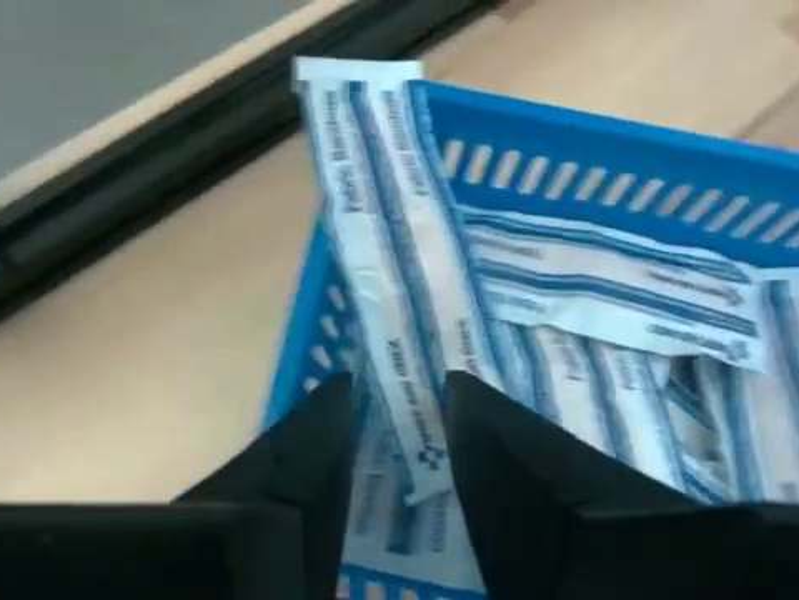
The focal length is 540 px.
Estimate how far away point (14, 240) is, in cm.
15.8
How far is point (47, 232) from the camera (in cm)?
16.0
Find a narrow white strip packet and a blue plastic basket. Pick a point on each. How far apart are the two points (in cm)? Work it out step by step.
Narrow white strip packet: at (651, 297), depth ≈ 13.9 cm
Blue plastic basket: at (606, 167), depth ≈ 12.4 cm
Gap across the image ≈ 3.5 cm
Depth gap = 13.9 - 12.4 = 1.5 cm
Straight-line distance = √(gap across the image² + depth gap²) = √(3.5² + 1.5²) = 3.8 cm
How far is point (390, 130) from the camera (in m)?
0.121
